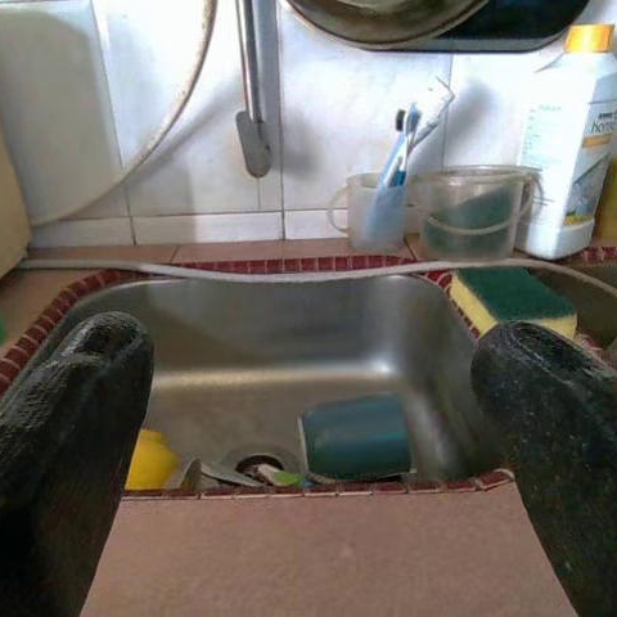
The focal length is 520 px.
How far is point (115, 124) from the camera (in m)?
0.583
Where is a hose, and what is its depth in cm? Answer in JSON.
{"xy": [250, 277], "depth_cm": 56.6}
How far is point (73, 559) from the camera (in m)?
0.070
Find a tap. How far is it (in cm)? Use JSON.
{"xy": [251, 90], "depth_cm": 53.9}
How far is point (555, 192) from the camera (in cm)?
52.4
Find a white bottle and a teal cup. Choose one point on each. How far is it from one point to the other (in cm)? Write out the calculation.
White bottle: pixel (579, 135), depth ≈ 49.3 cm
Teal cup: pixel (357, 436), depth ≈ 46.6 cm
Difference in the image plane ≈ 35.4 cm
Depth difference = 49.3 - 46.6 = 2.7 cm
Total distance = sqrt(difference in the image plane^2 + depth difference^2) = sqrt(35.4^2 + 2.7^2) = 35.5 cm
